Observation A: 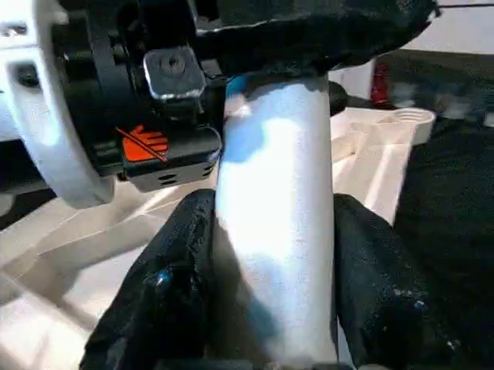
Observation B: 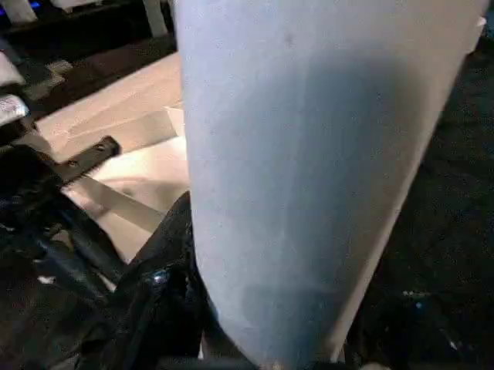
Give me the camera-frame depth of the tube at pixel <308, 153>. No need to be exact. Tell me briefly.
Estimated at 4 cm.
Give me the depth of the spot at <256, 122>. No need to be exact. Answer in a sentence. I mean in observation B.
The depth is 4 cm.
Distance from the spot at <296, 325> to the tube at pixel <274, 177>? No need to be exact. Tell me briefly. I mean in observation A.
Roughly 4 cm.
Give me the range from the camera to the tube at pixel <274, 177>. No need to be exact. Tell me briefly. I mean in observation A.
Estimated at 9 cm.
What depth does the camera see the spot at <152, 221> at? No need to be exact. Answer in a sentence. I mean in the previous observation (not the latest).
That's 29 cm.
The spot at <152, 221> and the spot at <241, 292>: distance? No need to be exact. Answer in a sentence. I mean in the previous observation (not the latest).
That's roughly 23 cm.
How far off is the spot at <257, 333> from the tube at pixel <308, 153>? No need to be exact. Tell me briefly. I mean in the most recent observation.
Best guess: 5 cm.
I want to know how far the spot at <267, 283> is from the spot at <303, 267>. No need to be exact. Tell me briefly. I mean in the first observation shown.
Somewhere around 1 cm.
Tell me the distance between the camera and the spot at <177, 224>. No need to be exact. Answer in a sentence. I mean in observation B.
It's 8 cm away.
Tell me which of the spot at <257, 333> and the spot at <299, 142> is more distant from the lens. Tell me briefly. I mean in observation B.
Probably the spot at <257, 333>.
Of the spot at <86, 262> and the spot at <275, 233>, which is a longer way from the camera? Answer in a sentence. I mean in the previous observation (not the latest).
The spot at <86, 262> is further.
